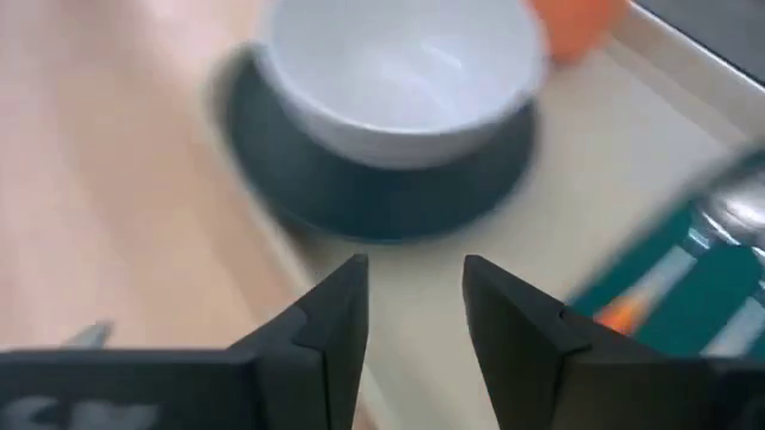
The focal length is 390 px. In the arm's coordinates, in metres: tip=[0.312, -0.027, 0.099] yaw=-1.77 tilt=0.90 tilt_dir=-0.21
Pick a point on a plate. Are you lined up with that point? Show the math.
Plate: at (357, 179)
Going straight down, the gripper lands at: (399, 350)
Error right in the image ≈ -0.022 m
Error up in the image ≈ 0.093 m
Image right, in the arm's axes = (cos(yaw), sin(yaw)) = (cos(-1.77), sin(-1.77)) = (-0.198, -0.980)
Image up, in the arm's axes = (-sin(yaw), cos(yaw)) = (0.980, -0.198)
Move = error right * image right + error up * image up = -0.022 * (-0.198, -0.980) + 0.093 * (0.980, -0.198) = (0.095, 0.003) m
New position = tip + move = (0.312, -0.027) + (0.095, 0.003) = (0.407, -0.024) m
Length of the move = sqrt(0.095^2 + 0.003^2) = 0.095 m
Lined up (within 0.02 m)? 0.095 >= 0.02, so no
